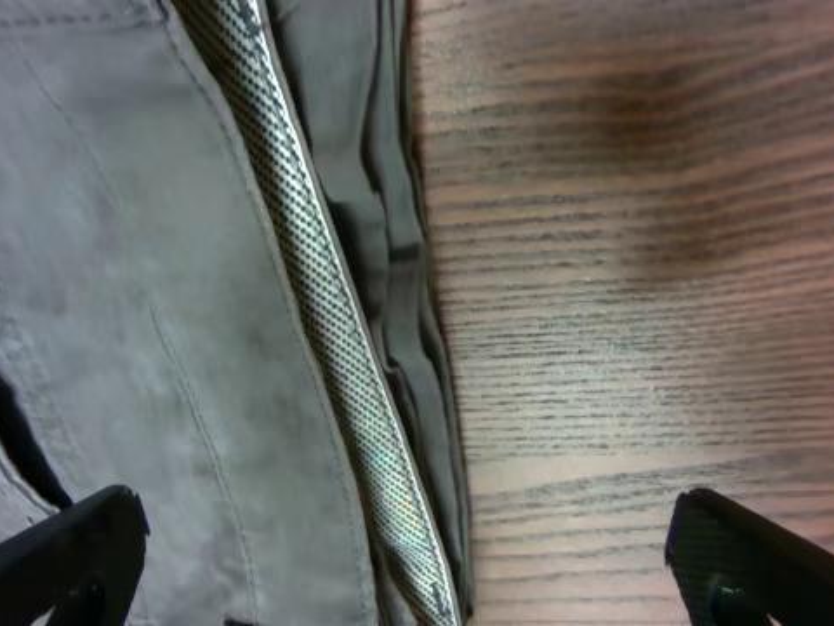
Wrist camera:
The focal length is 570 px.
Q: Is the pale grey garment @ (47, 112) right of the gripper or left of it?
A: left
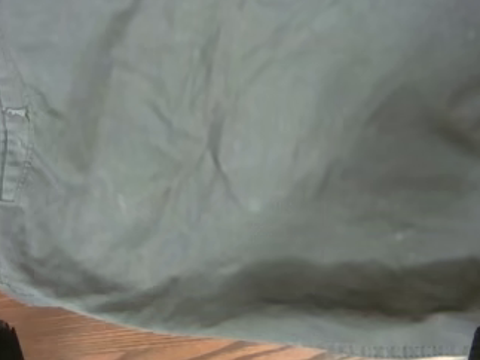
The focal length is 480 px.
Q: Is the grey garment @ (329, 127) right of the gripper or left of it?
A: right
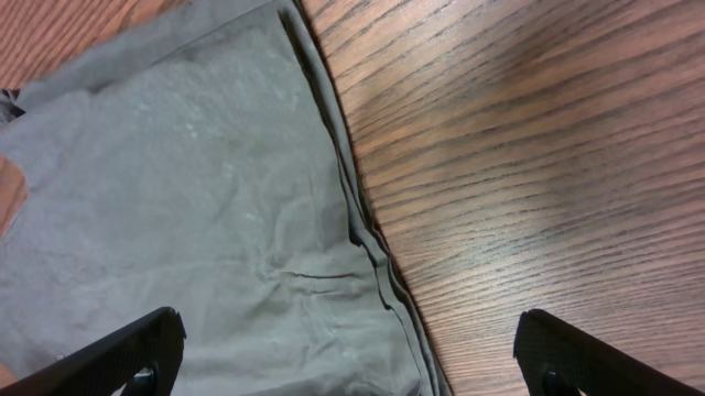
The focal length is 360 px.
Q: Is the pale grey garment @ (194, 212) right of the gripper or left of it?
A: left
